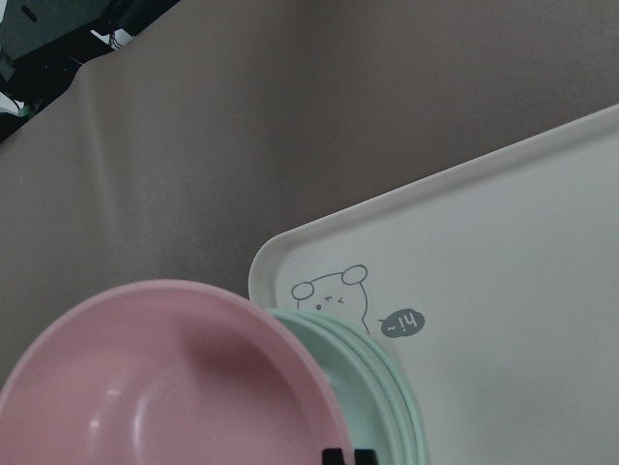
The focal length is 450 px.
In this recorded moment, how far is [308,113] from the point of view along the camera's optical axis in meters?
0.343

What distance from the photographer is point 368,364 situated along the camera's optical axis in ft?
0.657

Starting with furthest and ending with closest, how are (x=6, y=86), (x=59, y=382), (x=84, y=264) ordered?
(x=6, y=86) → (x=84, y=264) → (x=59, y=382)

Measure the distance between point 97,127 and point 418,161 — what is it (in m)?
0.365

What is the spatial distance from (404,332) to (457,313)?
1.35 inches

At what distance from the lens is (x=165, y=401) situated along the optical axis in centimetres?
19.4

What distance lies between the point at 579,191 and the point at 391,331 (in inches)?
5.19

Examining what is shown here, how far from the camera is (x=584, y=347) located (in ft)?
0.741

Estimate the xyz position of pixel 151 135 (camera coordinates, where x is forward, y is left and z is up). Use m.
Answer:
(0.436, 0.155, 0.093)

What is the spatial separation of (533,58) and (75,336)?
0.926 ft

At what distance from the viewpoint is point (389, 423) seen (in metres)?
0.180

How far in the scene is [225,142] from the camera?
0.382 metres

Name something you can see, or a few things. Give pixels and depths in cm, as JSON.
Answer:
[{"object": "pink bowl", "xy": [163, 387], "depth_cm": 19.5}, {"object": "green rims", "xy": [391, 387], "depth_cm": 20.3}]

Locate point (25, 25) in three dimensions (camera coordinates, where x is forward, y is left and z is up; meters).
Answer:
(0.544, 0.349, 0.251)

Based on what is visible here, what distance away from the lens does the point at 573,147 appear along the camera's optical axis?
0.800 ft

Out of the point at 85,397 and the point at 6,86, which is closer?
the point at 85,397

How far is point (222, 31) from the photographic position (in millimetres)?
408

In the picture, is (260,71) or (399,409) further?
(260,71)
